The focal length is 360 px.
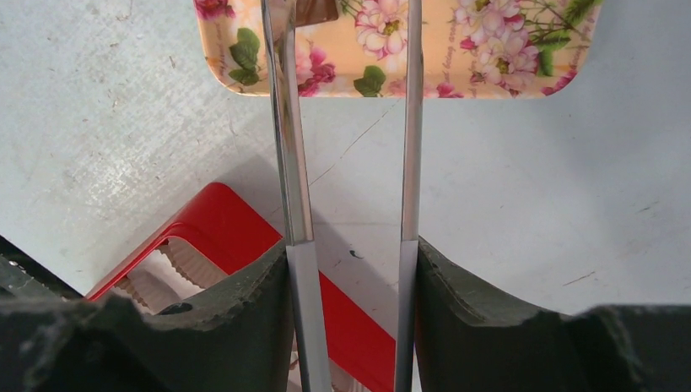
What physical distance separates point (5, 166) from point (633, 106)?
448 millimetres

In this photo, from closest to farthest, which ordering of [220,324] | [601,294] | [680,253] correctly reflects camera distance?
[220,324]
[680,253]
[601,294]

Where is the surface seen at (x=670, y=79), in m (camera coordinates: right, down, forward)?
(0.192, -0.068, 0.207)

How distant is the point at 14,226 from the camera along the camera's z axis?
1.038ft

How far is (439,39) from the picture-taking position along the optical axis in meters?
0.21

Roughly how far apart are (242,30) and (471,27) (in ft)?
0.44

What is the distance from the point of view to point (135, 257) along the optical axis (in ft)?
0.83

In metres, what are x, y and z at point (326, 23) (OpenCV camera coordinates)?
(-0.011, -0.100, 0.209)

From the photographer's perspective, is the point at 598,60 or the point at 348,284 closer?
the point at 598,60

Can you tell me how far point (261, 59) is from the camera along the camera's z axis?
0.733ft

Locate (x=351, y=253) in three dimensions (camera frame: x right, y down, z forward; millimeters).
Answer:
(5, 47, 294)

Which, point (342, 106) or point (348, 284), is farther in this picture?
point (348, 284)

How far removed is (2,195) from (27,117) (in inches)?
3.39

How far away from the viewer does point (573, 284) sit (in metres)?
0.29

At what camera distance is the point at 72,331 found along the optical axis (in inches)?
1.38

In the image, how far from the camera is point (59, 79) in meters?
0.25

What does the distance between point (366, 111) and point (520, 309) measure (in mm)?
185

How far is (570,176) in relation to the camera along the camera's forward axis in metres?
0.24

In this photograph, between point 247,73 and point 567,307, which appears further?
point 567,307

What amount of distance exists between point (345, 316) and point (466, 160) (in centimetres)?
15.9

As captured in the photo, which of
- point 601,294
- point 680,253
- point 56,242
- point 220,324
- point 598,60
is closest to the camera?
point 220,324

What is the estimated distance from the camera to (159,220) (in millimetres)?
298

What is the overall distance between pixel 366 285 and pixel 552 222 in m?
0.15
